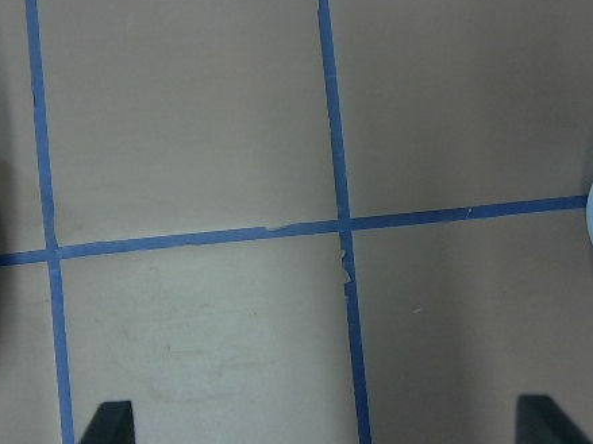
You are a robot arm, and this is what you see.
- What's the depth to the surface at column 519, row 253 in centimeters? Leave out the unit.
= 50.7
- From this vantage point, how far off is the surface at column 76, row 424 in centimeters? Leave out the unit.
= 51.7
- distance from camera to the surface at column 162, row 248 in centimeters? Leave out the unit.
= 50.6
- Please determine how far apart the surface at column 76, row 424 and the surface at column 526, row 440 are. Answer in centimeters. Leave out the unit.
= 45.1
